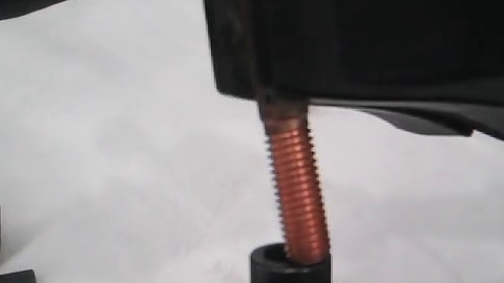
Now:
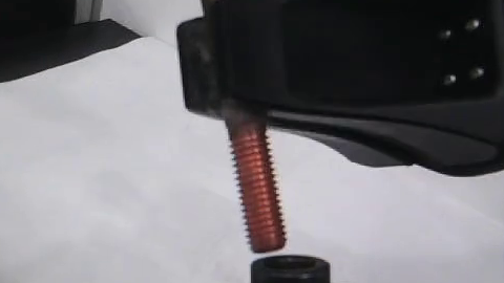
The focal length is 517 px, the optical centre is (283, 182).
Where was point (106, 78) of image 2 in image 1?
[115, 13]
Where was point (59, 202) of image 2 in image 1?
[75, 146]
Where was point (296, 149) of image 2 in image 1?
hidden
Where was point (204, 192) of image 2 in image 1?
[222, 134]
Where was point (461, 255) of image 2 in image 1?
[483, 195]
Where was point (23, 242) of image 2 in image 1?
[42, 187]
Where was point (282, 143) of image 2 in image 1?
hidden
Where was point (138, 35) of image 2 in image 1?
out of view
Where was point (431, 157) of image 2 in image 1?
moved
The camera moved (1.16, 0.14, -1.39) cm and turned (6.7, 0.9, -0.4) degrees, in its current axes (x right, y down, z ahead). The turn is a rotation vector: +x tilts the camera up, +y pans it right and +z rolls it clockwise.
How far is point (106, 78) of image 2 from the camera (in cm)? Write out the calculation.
Same point in image 1: (115, 13)
Lens distortion: small
Corrected for the turn = (115, 13) rotated by (-6.7, -0.9, 0.4) degrees = (112, 76)
Disparity in x = 112 - 106 = 6 px, too small to triangulate
Depth ≈ 60.3 cm
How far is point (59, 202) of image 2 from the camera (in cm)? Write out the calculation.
Same point in image 1: (75, 146)
Lens distortion: small
Corrected for the turn = (75, 146) rotated by (-6.7, -0.9, 0.4) degrees = (66, 205)
Disparity in x = 66 - 59 = 7 px, too small to triangulate
Depth ≈ 43.7 cm
